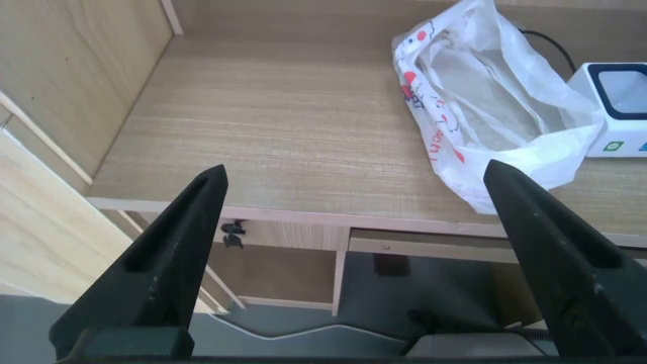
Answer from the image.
the spot at x=593, y=312 vs the spot at x=326, y=169 farther: the spot at x=326, y=169
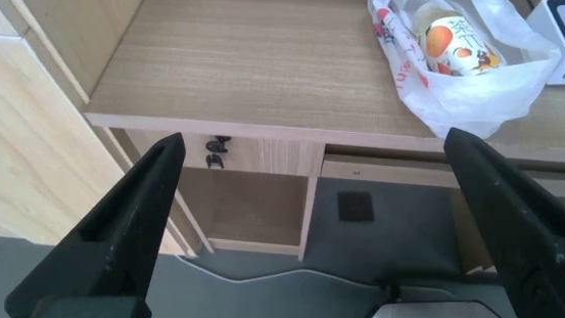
the spot at x=327, y=186 vs the spot at x=557, y=142 farther: the spot at x=327, y=186
